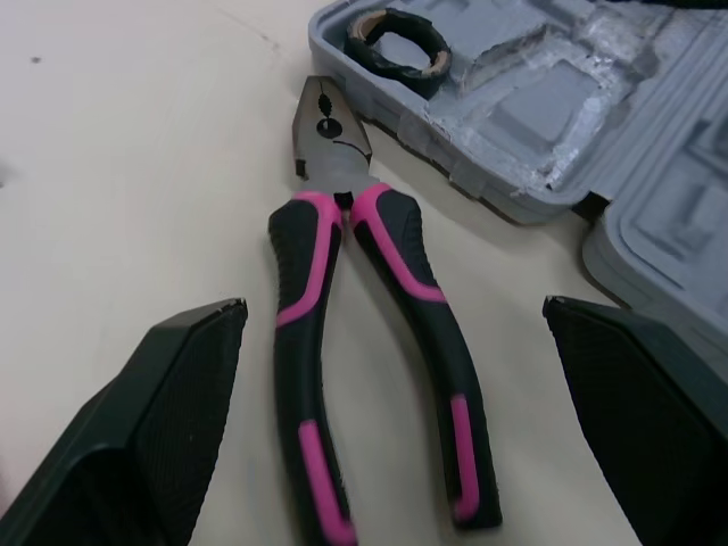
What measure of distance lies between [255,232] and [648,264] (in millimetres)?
126

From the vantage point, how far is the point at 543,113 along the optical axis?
0.581 ft

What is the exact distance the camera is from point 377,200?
0.462 feet

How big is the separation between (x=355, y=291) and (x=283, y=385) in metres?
0.039

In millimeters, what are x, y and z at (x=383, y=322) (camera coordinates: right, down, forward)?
(7, 15, 135)

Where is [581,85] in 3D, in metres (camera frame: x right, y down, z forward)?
(0.093, -0.080, 0.186)

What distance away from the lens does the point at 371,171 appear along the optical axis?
0.164m

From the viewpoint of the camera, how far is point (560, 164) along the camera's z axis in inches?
6.53

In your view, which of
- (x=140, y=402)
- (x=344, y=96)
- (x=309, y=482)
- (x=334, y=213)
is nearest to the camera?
(x=140, y=402)

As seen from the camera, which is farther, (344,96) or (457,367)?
(344,96)

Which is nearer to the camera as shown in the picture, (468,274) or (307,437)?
(307,437)

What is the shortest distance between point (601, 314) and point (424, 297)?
0.174ft

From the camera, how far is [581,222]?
0.532 feet

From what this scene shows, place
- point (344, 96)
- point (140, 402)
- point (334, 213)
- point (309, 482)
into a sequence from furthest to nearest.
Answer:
1. point (344, 96)
2. point (334, 213)
3. point (309, 482)
4. point (140, 402)

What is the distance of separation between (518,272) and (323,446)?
0.085 meters

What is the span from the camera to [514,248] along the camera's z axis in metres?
0.153

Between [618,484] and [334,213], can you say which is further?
[334,213]

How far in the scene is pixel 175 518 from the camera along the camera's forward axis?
6.5 cm

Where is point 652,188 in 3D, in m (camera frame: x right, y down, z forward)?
(0.103, -0.030, 0.156)

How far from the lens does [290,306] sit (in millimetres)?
124

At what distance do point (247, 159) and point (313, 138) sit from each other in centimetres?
2.5

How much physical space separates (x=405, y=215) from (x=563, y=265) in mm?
59

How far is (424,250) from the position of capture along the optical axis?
0.137 meters
